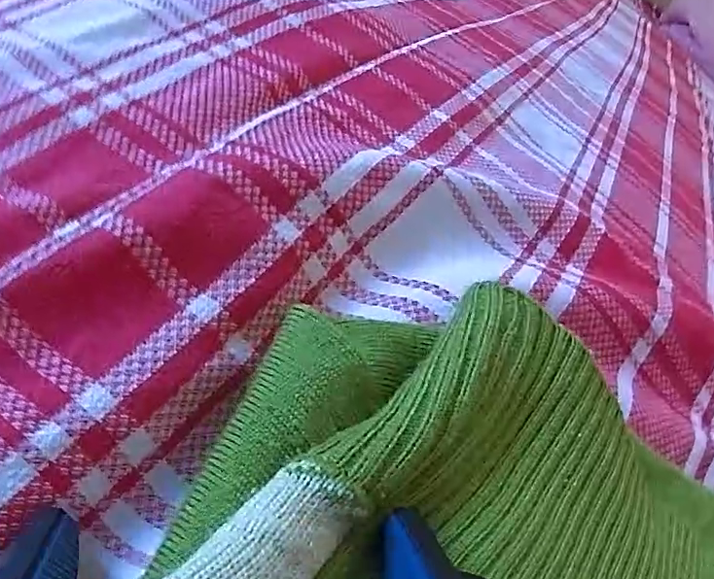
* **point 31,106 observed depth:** 164mm.
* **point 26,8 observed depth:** 200mm.
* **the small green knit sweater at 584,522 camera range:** 140mm.
